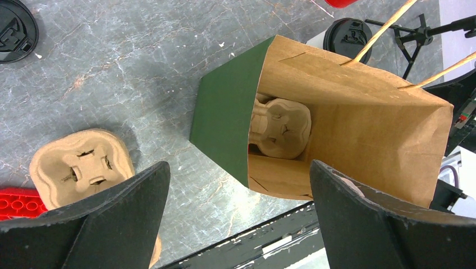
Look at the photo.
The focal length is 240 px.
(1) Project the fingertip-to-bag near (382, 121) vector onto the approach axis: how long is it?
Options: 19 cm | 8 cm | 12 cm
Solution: 12 cm
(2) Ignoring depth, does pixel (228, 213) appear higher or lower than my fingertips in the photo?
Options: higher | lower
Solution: lower
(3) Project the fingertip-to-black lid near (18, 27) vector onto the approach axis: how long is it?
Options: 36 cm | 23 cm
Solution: 23 cm
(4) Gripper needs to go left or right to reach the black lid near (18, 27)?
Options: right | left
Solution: left
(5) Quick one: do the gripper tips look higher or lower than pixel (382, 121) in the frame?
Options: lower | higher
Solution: lower
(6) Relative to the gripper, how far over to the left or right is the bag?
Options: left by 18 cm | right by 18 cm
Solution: right by 18 cm
